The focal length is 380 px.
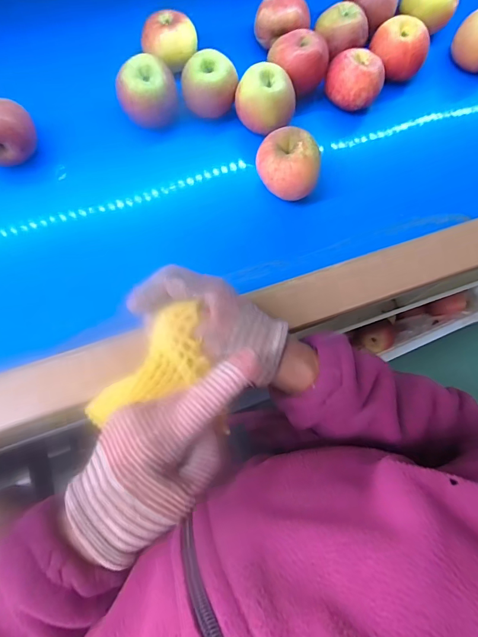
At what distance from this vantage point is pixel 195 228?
0.794m

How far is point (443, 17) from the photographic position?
1.696ft

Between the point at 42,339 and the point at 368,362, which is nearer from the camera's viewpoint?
the point at 368,362

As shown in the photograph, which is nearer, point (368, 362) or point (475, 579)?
point (475, 579)

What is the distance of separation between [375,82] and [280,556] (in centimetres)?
51.2

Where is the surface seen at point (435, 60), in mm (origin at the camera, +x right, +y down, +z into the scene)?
(321, -426, 626)

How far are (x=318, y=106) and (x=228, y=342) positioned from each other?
1.364 ft

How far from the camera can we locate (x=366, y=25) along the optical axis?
48.8cm

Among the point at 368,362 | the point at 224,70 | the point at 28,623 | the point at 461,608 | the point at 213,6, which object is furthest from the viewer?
the point at 213,6

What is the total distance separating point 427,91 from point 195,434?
0.707 meters

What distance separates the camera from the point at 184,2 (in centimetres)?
70.7

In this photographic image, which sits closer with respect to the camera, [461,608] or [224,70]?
[461,608]

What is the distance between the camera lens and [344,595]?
16.1cm

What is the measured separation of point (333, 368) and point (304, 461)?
67 millimetres

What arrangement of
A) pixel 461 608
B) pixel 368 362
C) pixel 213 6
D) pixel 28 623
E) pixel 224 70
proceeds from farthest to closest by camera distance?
pixel 213 6
pixel 224 70
pixel 368 362
pixel 28 623
pixel 461 608

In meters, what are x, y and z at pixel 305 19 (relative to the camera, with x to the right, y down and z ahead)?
(0.084, -0.383, 0.477)

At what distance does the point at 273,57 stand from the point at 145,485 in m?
0.500

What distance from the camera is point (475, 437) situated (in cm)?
30.5

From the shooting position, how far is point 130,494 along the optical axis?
0.729ft

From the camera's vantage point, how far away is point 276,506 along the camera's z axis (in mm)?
211

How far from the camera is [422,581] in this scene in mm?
151

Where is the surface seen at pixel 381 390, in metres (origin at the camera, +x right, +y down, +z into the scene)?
(0.105, 0.053, 0.294)

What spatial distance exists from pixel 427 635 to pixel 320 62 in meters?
0.532
